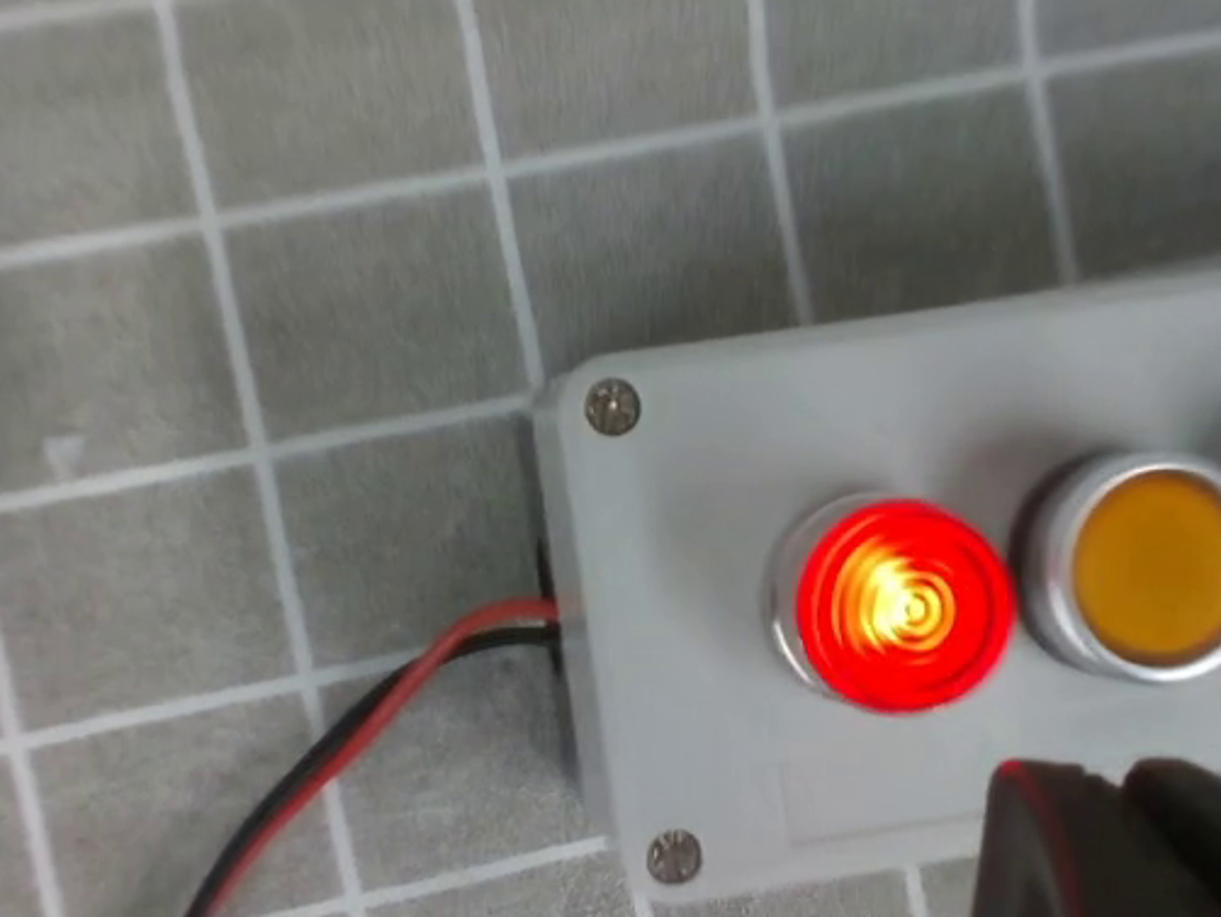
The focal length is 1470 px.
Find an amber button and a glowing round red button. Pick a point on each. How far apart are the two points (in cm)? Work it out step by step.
Amber button: at (1163, 565), depth ~ 17.8 cm
Glowing round red button: at (901, 602), depth ~ 16.9 cm
Difference in the image plane ~ 3.4 cm
Depth difference = 17.8 - 16.9 = 0.9 cm
Total distance = sqrt(difference in the image plane**2 + depth difference**2) = sqrt(3.4**2 + 0.9**2) = 3.5 cm
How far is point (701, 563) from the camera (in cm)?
18.3
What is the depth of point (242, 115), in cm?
24.3
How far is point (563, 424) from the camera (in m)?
0.183
